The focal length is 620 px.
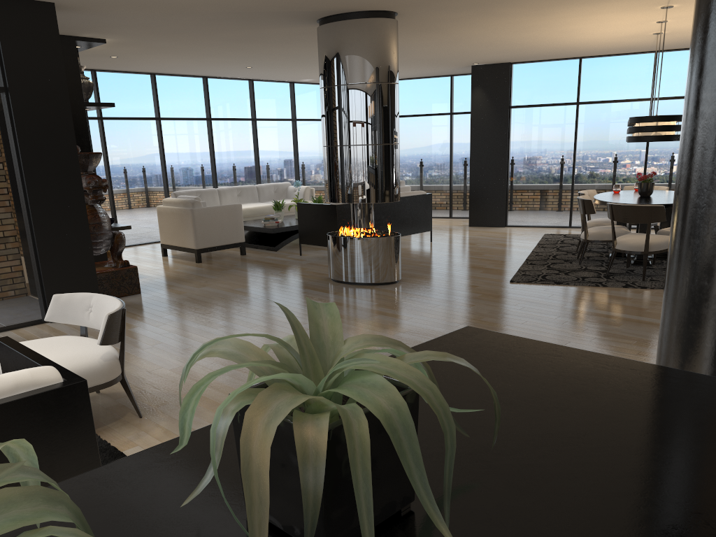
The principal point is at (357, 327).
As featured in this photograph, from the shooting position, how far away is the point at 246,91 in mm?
11431

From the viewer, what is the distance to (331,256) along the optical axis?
6951mm

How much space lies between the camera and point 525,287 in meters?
6.48

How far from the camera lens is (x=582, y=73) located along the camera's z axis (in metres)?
9.99

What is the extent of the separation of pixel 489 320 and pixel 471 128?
6.52 metres

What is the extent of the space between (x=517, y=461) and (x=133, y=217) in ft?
34.4

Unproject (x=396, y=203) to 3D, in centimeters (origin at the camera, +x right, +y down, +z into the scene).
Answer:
(56, -179, 893)

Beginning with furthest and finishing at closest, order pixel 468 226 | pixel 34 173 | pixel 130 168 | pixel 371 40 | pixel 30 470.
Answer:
pixel 468 226, pixel 130 168, pixel 371 40, pixel 34 173, pixel 30 470

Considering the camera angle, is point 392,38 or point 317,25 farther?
point 317,25

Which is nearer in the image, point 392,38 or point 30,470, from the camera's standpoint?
point 30,470

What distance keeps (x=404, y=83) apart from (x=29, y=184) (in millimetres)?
8679

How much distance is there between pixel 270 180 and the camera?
12180 millimetres

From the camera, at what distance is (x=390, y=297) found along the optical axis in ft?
20.4

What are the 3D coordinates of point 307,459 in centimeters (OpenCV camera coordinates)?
(-4, 12, 55)

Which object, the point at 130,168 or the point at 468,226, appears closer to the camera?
the point at 130,168

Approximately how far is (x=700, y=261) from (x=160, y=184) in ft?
32.7

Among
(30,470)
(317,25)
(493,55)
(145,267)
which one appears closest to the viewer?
(30,470)

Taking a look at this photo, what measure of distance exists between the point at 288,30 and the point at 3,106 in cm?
311

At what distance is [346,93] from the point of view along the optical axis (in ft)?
20.6

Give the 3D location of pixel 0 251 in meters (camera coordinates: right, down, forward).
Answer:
(-3.13, -0.67, 5.39)

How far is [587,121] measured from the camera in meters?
10.2

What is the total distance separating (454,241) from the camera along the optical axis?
9644 millimetres

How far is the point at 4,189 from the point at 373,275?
3.56 metres
